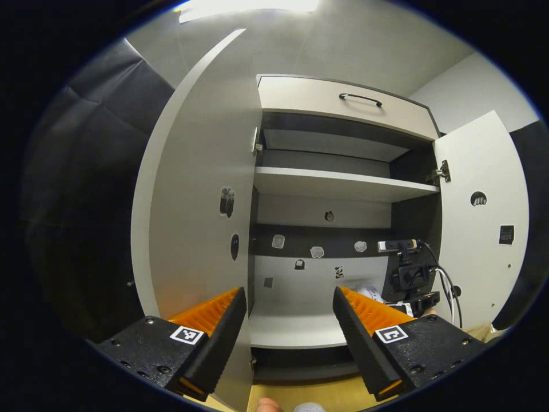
As seen in the photo, which lies farther from the camera: pixel column 334, row 75 or the cabinet at pixel column 346, row 105?
pixel column 334, row 75
does pixel column 370, row 124 sit closer to the lens than pixel column 370, row 154 does
(Y/N)
Y
Can you tell how far pixel column 341, row 285 is from the camera (cm)?
roughly 53.2 centimeters
Tell me the distance from the camera to pixel column 437, row 232. In cm, please.
roughly 29.8 centimeters
What depth does the camera see pixel column 172, row 300 at (cm)?
roughly 8.1 centimeters
How far away from the viewer does pixel column 285, row 296 sit (cm)?
roughly 53.5 centimeters
Any idea how far the cabinet at pixel column 346, row 105 is from pixel column 437, row 232 (cm)?
roughly 38.7 centimeters
